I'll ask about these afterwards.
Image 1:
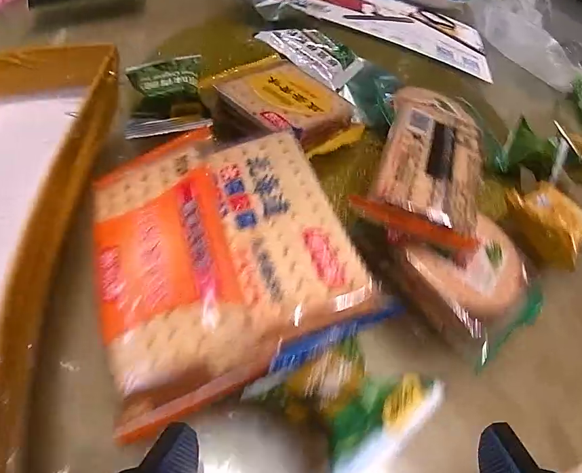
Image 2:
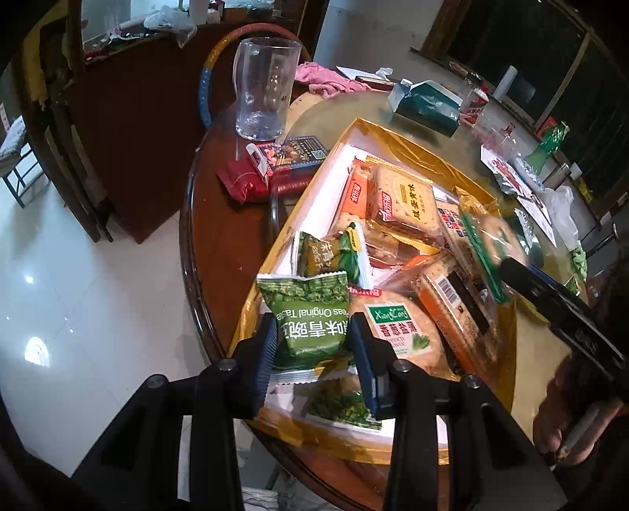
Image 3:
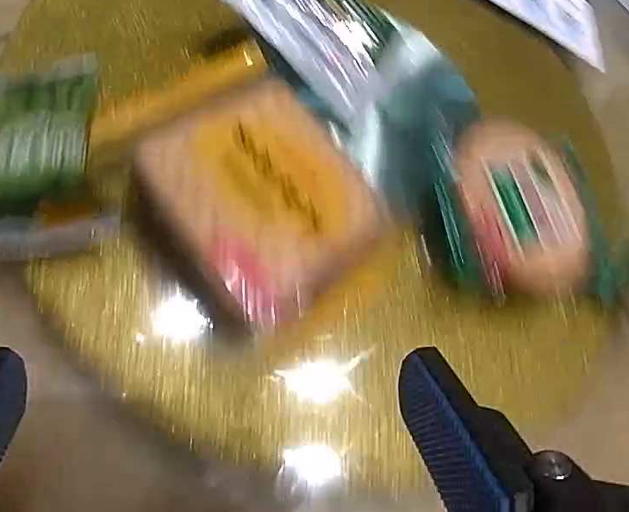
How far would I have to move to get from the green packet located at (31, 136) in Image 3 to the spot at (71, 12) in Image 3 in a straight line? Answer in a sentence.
The real-world distance between the green packet located at (31, 136) in Image 3 and the spot at (71, 12) in Image 3 is approximately 10 cm.

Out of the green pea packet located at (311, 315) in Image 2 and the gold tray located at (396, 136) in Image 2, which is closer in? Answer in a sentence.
Looking at the green pea packet located at (311, 315) in Image 2 and the gold tray located at (396, 136) in Image 2, the camera sits closer to the green pea packet.

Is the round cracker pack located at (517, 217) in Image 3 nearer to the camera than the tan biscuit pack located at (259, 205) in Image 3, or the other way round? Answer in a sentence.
Of the tan biscuit pack located at (259, 205) in Image 3 and the round cracker pack located at (517, 217) in Image 3, the one in front from the camera's view is the tan biscuit pack.

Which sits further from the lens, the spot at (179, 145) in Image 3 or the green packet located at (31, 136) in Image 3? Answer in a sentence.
Seen from the camera, of the green packet located at (31, 136) in Image 3 and the spot at (179, 145) in Image 3 the further one is the spot at (179, 145) in Image 3.

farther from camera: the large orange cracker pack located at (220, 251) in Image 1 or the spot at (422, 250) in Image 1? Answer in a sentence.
Seen from the camera, of the large orange cracker pack located at (220, 251) in Image 1 and the spot at (422, 250) in Image 1 the further one is the spot at (422, 250) in Image 1.

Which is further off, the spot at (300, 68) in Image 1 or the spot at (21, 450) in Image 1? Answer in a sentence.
For the spot at (300, 68) in Image 1 versus the spot at (21, 450) in Image 1, the deeper object is the spot at (300, 68) in Image 1.

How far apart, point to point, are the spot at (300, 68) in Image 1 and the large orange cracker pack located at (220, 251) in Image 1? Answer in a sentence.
The distance from the spot at (300, 68) in Image 1 to the large orange cracker pack located at (220, 251) in Image 1 is 19 cm.

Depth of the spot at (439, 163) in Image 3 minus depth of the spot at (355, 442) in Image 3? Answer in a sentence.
Relative to the spot at (355, 442) in Image 3, the spot at (439, 163) in Image 3 is further back by 3 cm.

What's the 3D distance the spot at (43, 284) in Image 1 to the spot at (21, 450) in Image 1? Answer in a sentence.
A straight line from the spot at (43, 284) in Image 1 to the spot at (21, 450) in Image 1 would be 7 cm long.

